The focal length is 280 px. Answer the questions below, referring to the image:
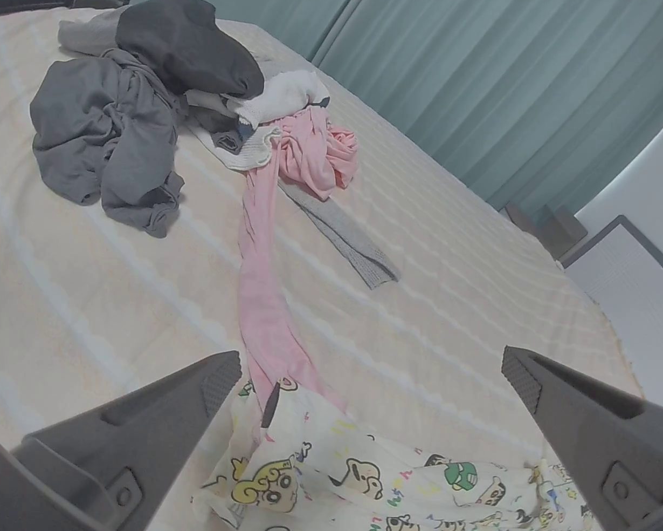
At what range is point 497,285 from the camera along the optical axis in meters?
0.633

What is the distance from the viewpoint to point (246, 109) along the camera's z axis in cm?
35.4

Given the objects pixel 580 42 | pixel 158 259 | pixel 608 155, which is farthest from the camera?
pixel 608 155

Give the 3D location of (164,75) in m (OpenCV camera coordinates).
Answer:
(-0.216, -0.222, 0.272)

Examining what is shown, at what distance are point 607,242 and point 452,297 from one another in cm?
122.1

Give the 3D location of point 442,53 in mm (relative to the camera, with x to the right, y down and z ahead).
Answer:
(510, -995, 1010)

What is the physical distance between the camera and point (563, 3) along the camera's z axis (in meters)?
0.639

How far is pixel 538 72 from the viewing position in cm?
89.3

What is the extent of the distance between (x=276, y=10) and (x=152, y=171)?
4.895 feet

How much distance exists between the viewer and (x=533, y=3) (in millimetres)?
704

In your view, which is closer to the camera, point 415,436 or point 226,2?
point 415,436

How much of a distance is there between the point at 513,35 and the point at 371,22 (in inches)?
27.63

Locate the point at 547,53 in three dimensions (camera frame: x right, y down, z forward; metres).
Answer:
(1.005, -0.974, 0.821)

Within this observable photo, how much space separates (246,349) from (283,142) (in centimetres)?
29.5

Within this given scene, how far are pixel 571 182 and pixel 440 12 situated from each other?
1.209 metres

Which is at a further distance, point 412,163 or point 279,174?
point 412,163

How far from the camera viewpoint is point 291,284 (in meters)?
0.323

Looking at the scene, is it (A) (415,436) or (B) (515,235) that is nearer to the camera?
(A) (415,436)

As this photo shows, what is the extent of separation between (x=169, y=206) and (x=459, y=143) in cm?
140.6

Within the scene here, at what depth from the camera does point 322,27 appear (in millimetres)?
1092

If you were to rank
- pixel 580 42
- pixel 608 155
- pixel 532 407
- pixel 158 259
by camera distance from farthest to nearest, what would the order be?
1. pixel 608 155
2. pixel 580 42
3. pixel 158 259
4. pixel 532 407

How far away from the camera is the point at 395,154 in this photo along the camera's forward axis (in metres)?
0.836

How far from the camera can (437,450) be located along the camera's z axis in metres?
0.277
